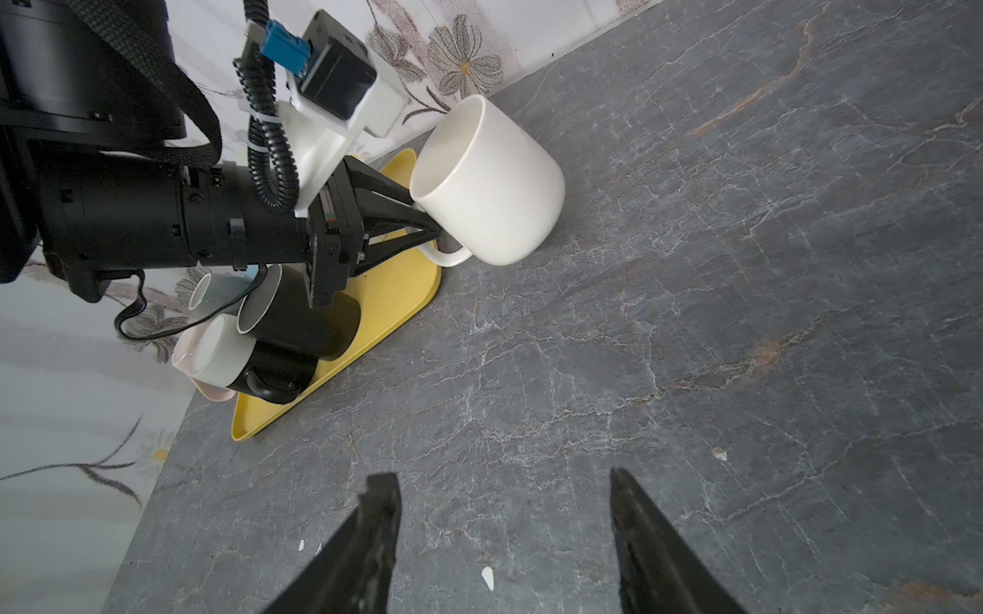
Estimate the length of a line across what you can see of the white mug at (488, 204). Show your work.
True span ≈ 11.5 cm
Endpoints: (422, 148), (538, 246)
Apparent span = √((538 - 422)² + (246 - 148)²) = 152 px
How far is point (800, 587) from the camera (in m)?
0.156
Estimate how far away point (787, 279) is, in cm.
20.2
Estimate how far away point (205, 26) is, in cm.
47.6
